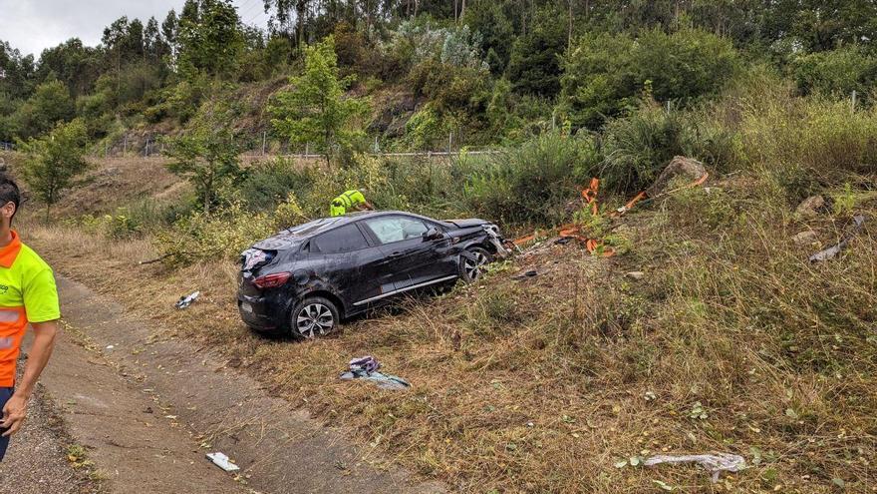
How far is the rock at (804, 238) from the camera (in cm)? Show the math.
Endpoints: (792, 240), (817, 234)
Physical size ~ 28.3 cm
Size in the image = sqrt((817 - 792)**2 + (240 - 234)**2) = 26 px
Focal length ~ 600 px
Depth = focal length * physical size / size in the image = 600 * 28.3 / 26 = 653.1 cm
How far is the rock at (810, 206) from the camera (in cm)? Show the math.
Endpoints: (796, 214), (824, 198)
Physical size ~ 39.6 cm
Size in the image = sqrt((824 - 796)**2 + (214 - 198)**2) = 32 px
Depth = focal length * physical size / size in the image = 600 * 39.6 / 32 = 742.5 cm
